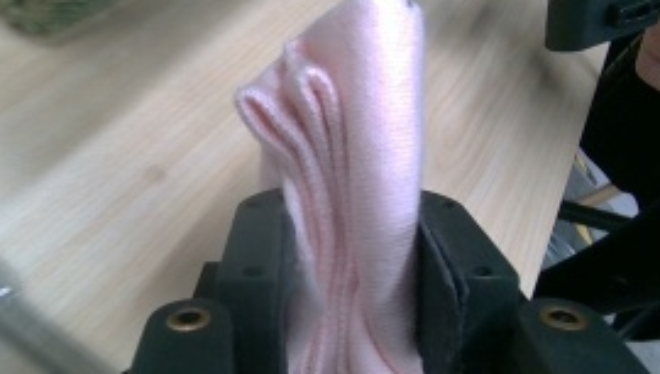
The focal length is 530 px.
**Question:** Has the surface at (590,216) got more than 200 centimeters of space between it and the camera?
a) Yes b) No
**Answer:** b)

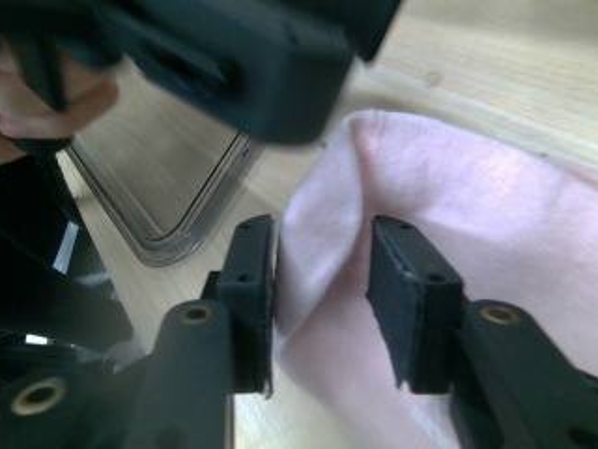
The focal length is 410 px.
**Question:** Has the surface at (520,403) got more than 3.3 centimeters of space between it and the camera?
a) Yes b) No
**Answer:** a)

